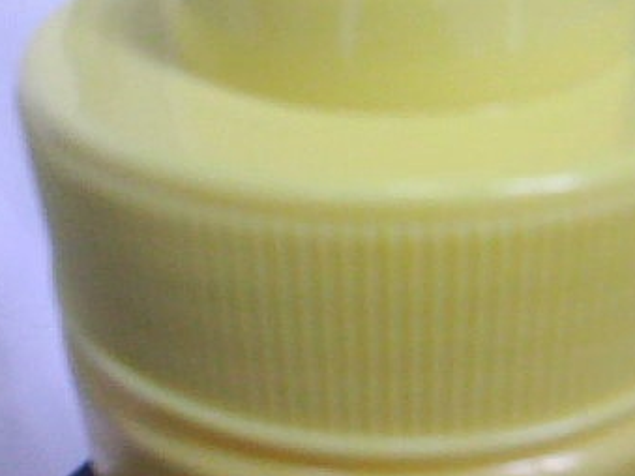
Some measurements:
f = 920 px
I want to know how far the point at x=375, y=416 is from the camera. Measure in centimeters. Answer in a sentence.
The estimated depth of the point at x=375, y=416 from the camera is 6.1 centimeters.

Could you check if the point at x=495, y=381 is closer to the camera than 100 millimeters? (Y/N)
Y

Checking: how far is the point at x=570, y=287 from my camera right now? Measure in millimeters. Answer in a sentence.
The range from the camera to the point at x=570, y=287 is 59 millimeters.

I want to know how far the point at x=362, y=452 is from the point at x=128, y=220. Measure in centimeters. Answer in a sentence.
The point at x=362, y=452 and the point at x=128, y=220 sit about 2.2 centimeters from each other.

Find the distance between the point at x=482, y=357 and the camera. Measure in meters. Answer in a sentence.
The point at x=482, y=357 sits 0.059 meters from the camera.

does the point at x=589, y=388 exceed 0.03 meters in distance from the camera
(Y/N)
Y

